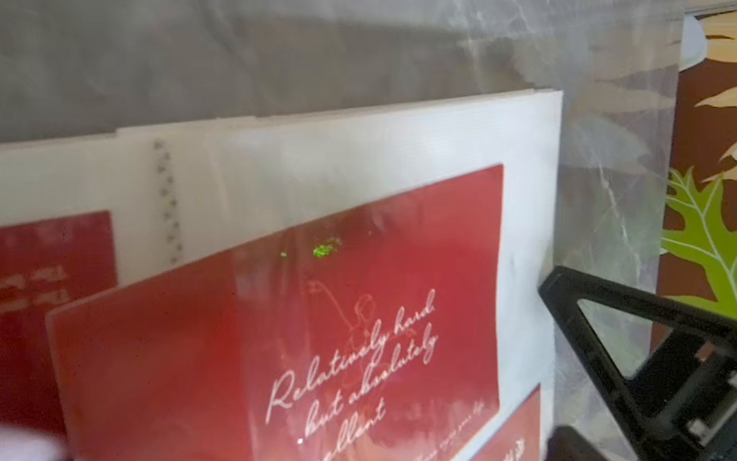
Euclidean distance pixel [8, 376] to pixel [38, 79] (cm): 5.1
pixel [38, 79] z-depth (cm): 8.4
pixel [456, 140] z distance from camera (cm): 15.6
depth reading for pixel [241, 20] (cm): 11.4
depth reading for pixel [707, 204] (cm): 50.1
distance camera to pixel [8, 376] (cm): 7.4
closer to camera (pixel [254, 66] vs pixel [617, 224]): pixel [254, 66]
